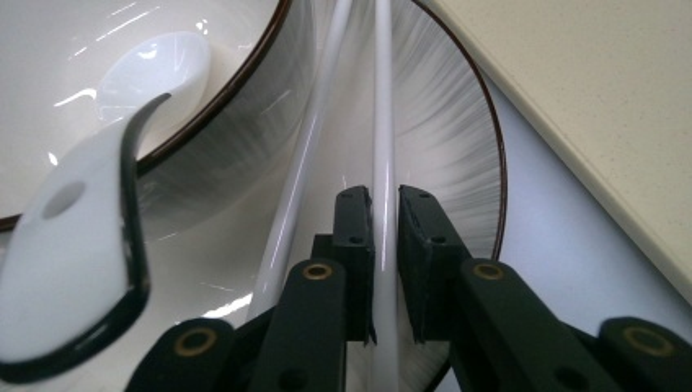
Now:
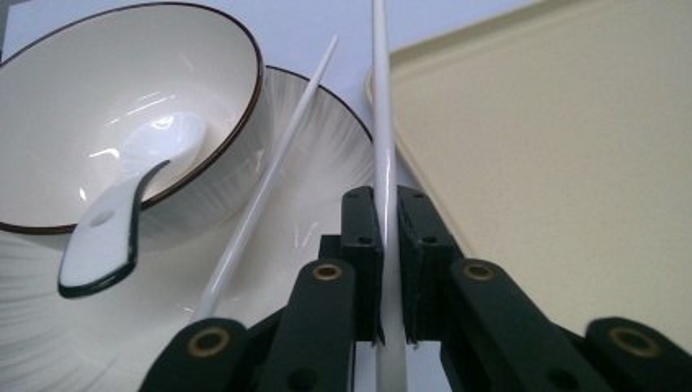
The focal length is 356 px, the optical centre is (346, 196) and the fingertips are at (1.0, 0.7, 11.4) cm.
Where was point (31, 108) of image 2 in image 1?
out of view
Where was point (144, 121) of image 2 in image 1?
[123, 49]
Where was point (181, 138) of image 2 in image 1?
[179, 66]
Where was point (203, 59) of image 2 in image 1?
out of view
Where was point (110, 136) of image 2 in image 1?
[79, 73]
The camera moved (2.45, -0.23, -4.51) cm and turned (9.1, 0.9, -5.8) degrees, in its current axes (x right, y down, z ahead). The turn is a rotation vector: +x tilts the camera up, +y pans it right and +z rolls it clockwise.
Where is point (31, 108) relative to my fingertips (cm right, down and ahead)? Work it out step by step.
In image 1: out of view, so can't triangulate
Depth ≈ 14.6 cm
Right of the camera ≈ -13.1 cm
Down from the camera ≈ -3.6 cm
From the fingertips = (right, down, depth) - fingertips = (-13.1, -3.6, 14.6) - (1.0, 0.7, 11.4) = (-14.1, -4.3, 3.2) cm
Would the fingertips close on that exact spot? no
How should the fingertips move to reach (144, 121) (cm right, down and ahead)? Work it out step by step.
In image 1: (123, 49)
Lens distortion: small
Without the rotation = (123, 49) rotated by (-9.1, -0.9, 5.8) degrees = (140, 90)
Shift in y = 90 - 121 = -31 px
Pixels from centre = 90 - 196 = -106 px
Depth = (focal length * move down - pixels from centre * move ahead) / shift = (356 * (-0.23) - (-106) * (-4.51)) / (-31) = (-81.88 - 478.06) / (-31) = -559.94 / (-31) = 18.1 cm
Right of the camera = (x - centre x) * depth / focal length = (144 - 346) * 18.1 / 356 = -10.3 cm
Down from the camera = (y - centre y) * depth / focal length = (121 - 196) * 18.1 / 356 = -3.8 cm
From the fingertips = (right, down, depth) - fingertips = (-10.3, -3.8, 18.1) - (1.0, 0.7, 11.4) = (-11.3, -4.5, 6.7) cm
Would the fingertips close on that exact spot? no
